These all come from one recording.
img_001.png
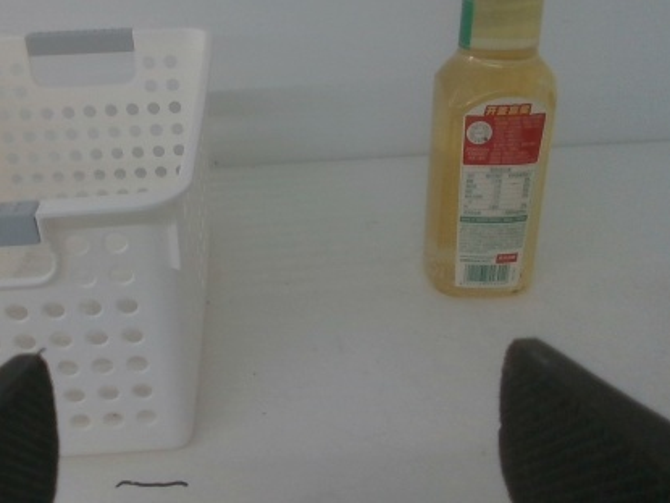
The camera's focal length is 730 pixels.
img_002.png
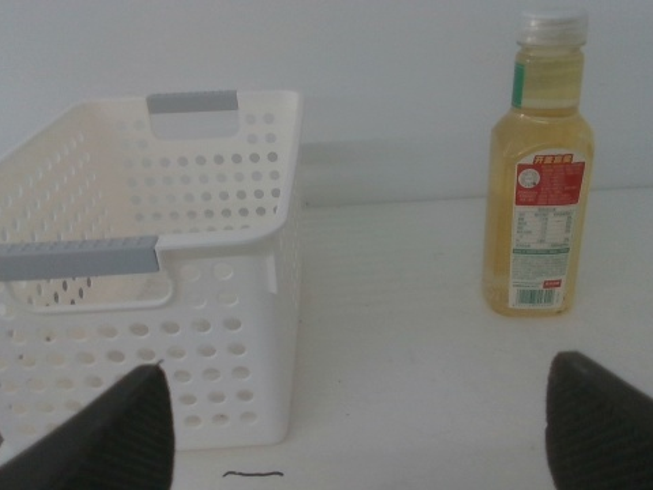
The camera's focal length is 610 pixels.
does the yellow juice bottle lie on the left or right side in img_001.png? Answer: right
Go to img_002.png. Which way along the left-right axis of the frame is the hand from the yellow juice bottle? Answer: left
